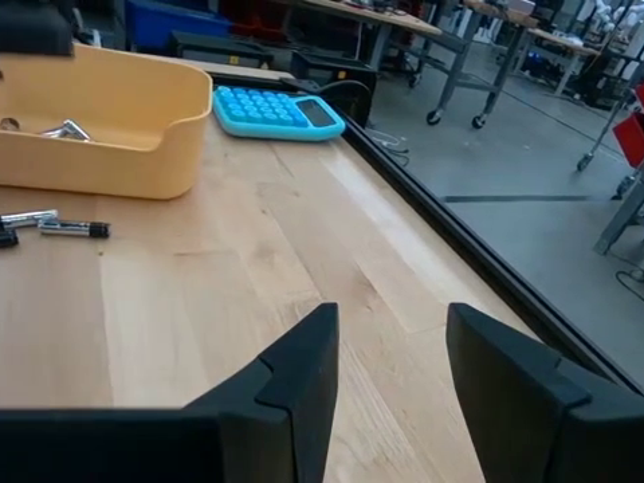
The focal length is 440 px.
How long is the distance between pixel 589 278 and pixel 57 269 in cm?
244.0

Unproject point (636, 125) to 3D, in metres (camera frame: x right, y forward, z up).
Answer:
(2.437, 3.156, 0.899)

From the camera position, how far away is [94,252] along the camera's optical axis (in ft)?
1.017

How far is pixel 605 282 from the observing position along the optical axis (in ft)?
7.045

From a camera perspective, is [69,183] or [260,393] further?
[69,183]

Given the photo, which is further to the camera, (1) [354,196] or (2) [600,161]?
(2) [600,161]

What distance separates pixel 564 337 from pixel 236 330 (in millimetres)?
246

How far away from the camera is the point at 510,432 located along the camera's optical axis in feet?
0.229

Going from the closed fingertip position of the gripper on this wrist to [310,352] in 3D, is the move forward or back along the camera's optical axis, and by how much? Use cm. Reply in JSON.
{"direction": "back", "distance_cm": 3.2}

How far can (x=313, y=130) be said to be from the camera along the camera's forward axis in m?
0.533

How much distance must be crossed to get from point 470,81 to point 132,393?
4.127 metres

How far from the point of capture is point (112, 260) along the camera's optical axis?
0.306m

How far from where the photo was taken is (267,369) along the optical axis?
0.070 m

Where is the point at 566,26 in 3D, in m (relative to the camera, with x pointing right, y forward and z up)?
(2.882, 4.857, 2.535)

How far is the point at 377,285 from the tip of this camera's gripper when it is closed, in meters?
0.241

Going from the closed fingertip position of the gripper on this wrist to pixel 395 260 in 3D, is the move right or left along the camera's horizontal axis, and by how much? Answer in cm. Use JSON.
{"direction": "right", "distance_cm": 4.7}

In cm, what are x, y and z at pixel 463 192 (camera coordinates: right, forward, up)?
(90.6, 270.2, 31.2)

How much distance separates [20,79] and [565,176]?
12.532ft

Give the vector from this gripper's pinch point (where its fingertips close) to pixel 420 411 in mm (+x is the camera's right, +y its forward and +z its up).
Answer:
(41, 147, -83)

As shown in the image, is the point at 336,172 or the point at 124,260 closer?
the point at 124,260

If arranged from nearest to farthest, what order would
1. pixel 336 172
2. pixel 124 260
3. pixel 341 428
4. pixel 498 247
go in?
pixel 341 428, pixel 124 260, pixel 336 172, pixel 498 247

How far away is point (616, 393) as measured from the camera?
5.8 cm

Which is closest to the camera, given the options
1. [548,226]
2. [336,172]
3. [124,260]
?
[124,260]

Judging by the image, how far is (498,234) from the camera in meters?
2.348

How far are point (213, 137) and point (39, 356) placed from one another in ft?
1.059

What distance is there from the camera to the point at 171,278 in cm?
30.5

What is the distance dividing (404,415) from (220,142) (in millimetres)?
362
